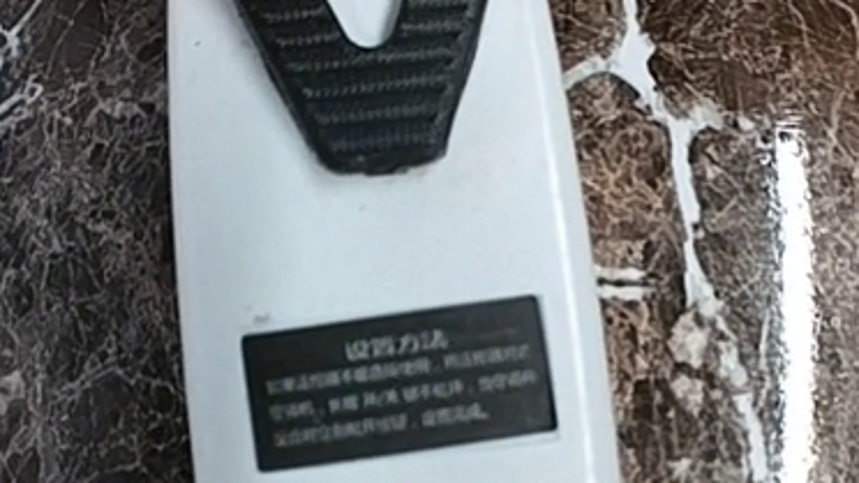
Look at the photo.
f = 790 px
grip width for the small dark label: 0.6 inches
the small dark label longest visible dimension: 1.4 inches
